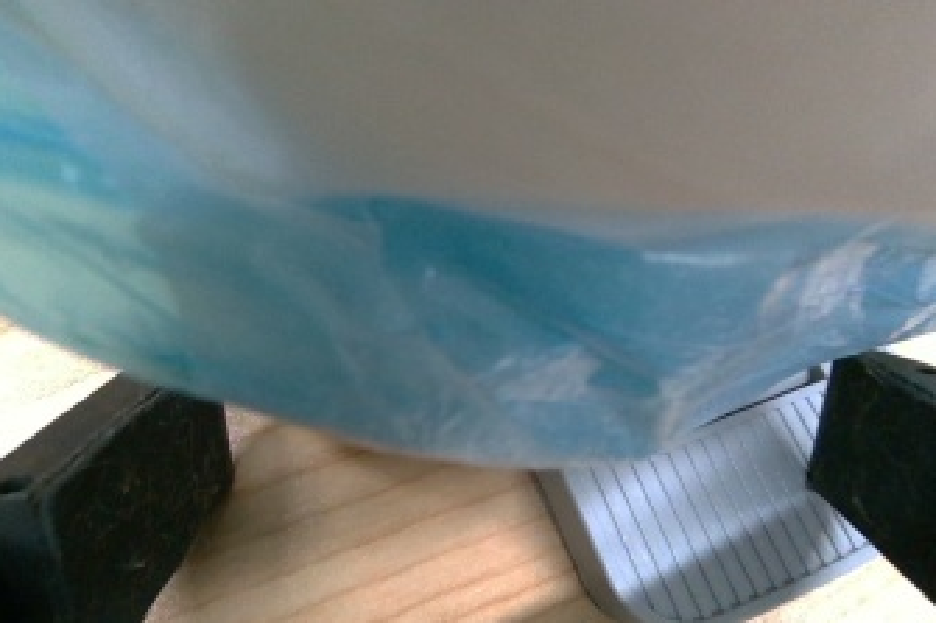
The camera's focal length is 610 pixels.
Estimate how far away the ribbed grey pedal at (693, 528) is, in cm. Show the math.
Actual size ≈ 3.7 cm
Opposite edges: (576, 570), (808, 489)
Apparent size = sqrt((808 - 576)^2 + (570 - 489)^2) = 246 px
Distance = focal length * actual size / apparent size = 610 * 3.7 / 246 = 9.2 cm
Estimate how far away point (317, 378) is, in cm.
8.9
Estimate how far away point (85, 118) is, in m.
0.09
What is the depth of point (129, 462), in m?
0.07
